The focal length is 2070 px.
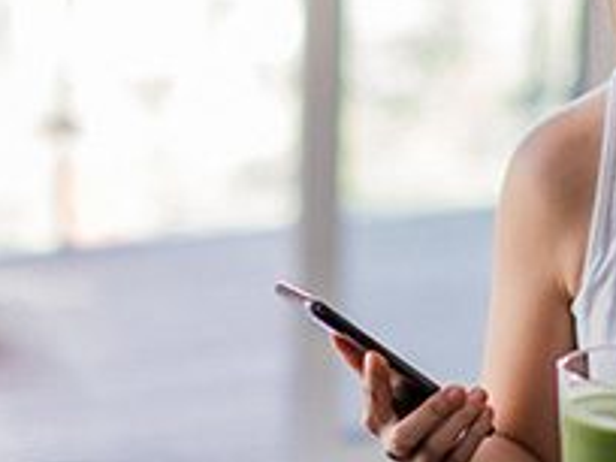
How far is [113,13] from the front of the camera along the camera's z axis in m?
3.72

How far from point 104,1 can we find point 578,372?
2533 mm

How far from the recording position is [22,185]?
3.78 m

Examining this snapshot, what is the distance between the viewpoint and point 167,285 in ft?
16.3

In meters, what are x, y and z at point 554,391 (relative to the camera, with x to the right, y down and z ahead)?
(0.19, 0.12, 1.58)

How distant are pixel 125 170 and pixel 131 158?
4 cm

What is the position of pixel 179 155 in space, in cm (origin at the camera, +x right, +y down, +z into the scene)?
(-25, -15, 408)

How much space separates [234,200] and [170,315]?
652 millimetres

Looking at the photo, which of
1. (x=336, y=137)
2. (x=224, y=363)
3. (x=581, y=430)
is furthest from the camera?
(x=224, y=363)

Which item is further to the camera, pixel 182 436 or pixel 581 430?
pixel 182 436

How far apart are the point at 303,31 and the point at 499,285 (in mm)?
1940

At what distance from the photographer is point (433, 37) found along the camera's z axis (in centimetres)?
374

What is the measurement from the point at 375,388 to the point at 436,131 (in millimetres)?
2498

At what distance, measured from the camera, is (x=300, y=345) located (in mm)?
3662

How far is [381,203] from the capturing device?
3.76m

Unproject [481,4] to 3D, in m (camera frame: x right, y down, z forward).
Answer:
(0.32, -0.41, 3.76)

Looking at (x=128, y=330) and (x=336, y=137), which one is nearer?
(x=336, y=137)

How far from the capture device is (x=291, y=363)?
3.67 metres

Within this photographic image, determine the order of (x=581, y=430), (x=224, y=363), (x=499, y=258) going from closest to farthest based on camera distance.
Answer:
1. (x=581, y=430)
2. (x=499, y=258)
3. (x=224, y=363)

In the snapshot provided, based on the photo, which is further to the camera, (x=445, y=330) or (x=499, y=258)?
(x=445, y=330)

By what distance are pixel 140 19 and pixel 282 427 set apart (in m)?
0.81

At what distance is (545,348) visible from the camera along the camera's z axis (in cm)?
161

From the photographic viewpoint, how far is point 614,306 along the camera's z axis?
1585 millimetres
